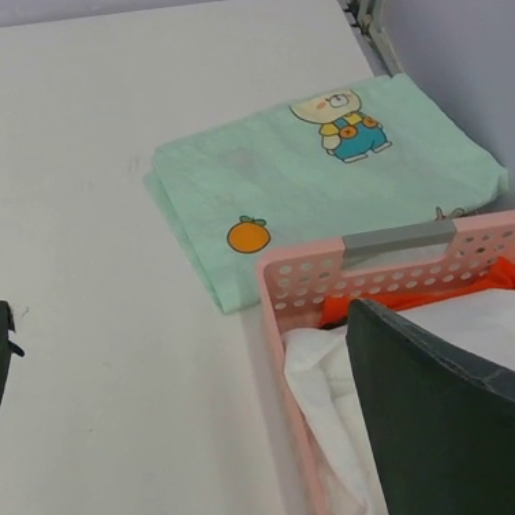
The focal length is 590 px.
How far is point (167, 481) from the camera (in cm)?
39.7
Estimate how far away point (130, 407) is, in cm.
42.6
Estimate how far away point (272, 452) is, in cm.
40.4
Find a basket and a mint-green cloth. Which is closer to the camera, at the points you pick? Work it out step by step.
Basket: pixel (429, 256), depth ≈ 41.6 cm
Mint-green cloth: pixel (349, 160), depth ≈ 53.9 cm
Comparison: 41.6 < 53.9
Closer: basket
